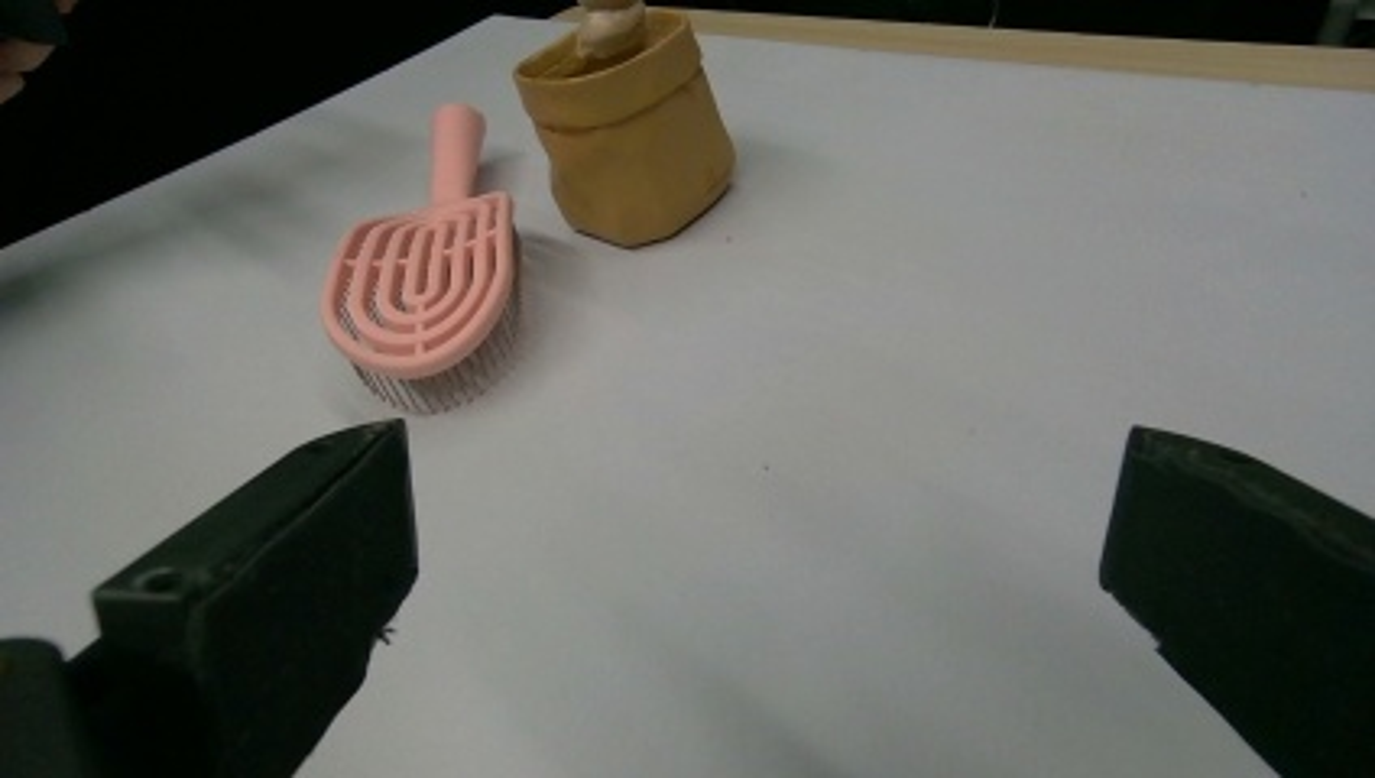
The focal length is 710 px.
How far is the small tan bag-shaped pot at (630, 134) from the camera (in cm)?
28.8
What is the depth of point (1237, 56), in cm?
35.3
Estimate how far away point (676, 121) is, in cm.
28.6
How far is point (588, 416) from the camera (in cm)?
24.3
